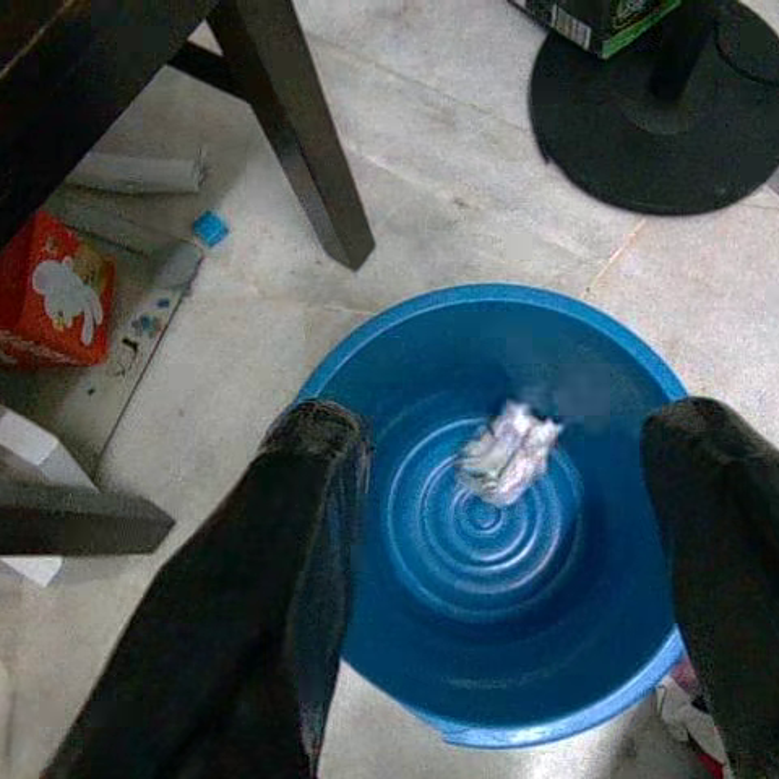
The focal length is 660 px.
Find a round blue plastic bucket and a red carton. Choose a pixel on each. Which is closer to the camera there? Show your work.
Round blue plastic bucket: at (495, 537), depth ≈ 63.0 cm
Red carton: at (41, 294), depth ≈ 56.8 cm
Compare the depths: 56.8 < 63.0
Answer: red carton
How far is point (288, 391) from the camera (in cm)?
67.1
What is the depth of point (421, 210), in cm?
71.0
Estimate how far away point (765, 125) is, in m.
0.70
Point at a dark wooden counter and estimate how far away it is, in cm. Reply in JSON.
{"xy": [284, 112], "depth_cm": 44.6}
